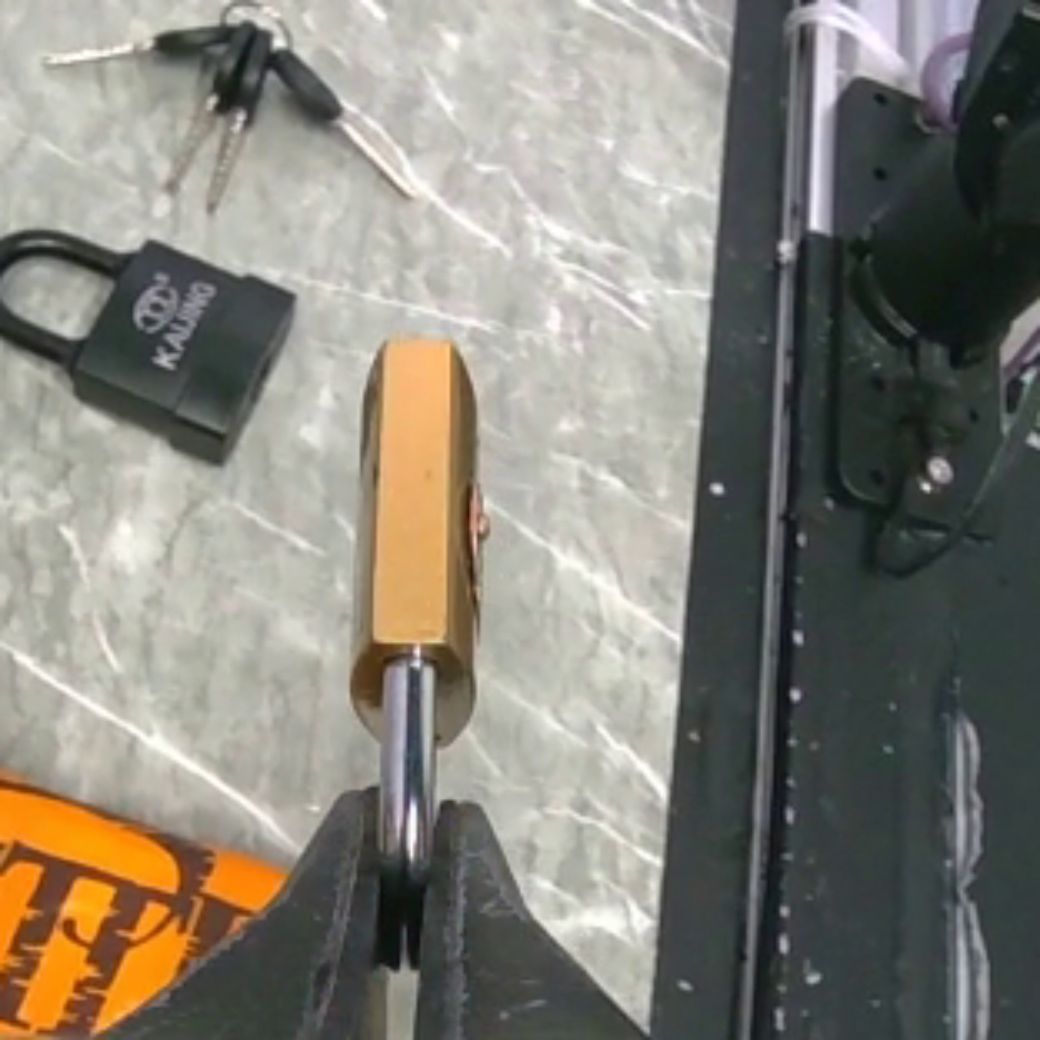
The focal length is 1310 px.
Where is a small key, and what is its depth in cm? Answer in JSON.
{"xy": [188, 41], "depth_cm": 42.8}
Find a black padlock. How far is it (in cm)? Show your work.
Location: (188, 335)
Opposite edges: (84, 401), (157, 244)
Size in pixels = √((157 - 84)² + (401 - 244)²) = 173 px
Actual size ≈ 5.2 cm
Distance = focal length · actual size / size in pixels = 1310 · 5.2 / 173 = 39.4 cm
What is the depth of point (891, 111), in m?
0.53
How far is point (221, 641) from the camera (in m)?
0.37
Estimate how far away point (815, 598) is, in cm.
44.2
